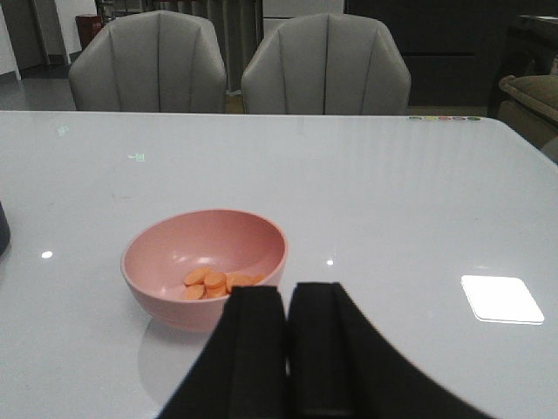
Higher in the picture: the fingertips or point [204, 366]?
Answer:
In the picture, the fingertips appear higher than point [204, 366].
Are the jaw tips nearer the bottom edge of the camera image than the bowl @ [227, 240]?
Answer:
Yes.
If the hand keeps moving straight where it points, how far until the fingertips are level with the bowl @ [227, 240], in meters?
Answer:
Around 0.283 m to go.
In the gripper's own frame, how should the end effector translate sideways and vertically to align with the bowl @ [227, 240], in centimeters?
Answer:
It's 5.3 cm left and 11.5 cm down in the gripper's frame.
